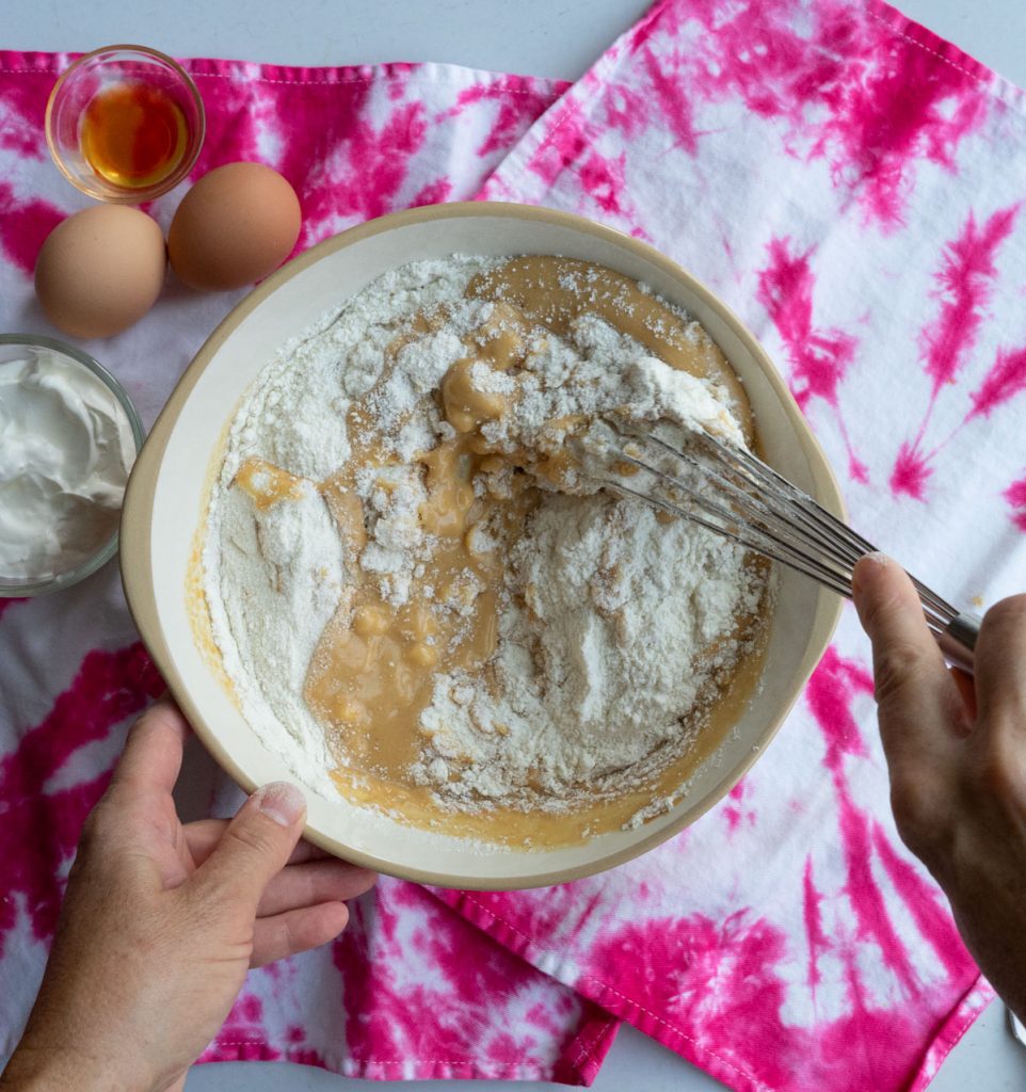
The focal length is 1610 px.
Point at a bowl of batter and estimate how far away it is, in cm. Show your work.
Position in the image: (471, 547)
Endpoints: (291, 263), (657, 842)
Span in pixels = sqrt((657 - 291)**2 + (842 - 263)**2) = 685 px
Real span ~ 25.4 cm
Depth = focal length * real span / span in pixels = 1610 * 25.4 / 685 = 59.7 cm
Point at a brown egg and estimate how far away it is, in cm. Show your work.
Position in the image: (234, 227)
Endpoints: (177, 274), (287, 182)
Span in pixels = sqrt((287 - 177)**2 + (274 - 182)**2) = 143 px
Real span ~ 5.5 cm
Depth = focal length * real span / span in pixels = 1610 * 5.5 / 143 = 61.9 cm
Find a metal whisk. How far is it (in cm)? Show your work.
Position in the image: (755, 511)
Endpoints: (591, 433), (975, 632)
Span in pixels = sqrt((975 - 591)**2 + (632 - 433)**2) = 433 px
Real span ~ 15.1 cm
Depth = focal length * real span / span in pixels = 1610 * 15.1 / 433 = 56.1 cm
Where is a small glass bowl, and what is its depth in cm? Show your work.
Position in the image: (102, 80)
Endpoints: (55, 163), (183, 69)
Span in pixels = sqrt((183 - 55)**2 + (163 - 69)**2) = 159 px
Real span ~ 6.4 cm
Depth = focal length * real span / span in pixels = 1610 * 6.4 / 159 = 64.8 cm
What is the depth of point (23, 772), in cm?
64.6
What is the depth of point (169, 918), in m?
0.54
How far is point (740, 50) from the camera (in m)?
0.66
